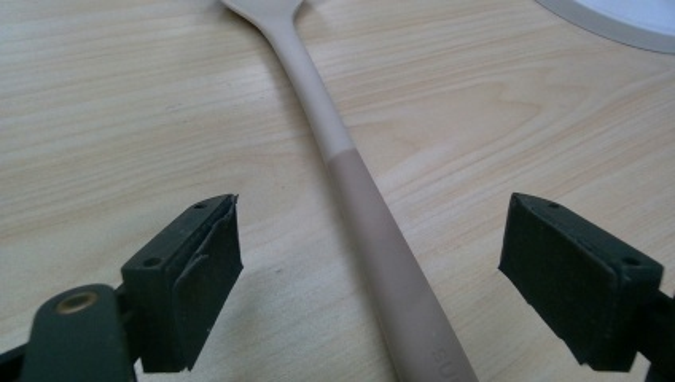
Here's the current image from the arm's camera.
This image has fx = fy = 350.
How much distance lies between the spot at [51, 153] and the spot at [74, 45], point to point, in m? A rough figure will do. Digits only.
0.06
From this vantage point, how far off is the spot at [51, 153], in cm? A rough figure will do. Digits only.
14
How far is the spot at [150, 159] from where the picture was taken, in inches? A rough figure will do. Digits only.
5
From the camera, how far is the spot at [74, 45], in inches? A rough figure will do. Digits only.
6
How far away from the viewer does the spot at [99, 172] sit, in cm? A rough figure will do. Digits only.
13
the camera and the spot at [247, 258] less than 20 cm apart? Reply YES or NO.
YES.
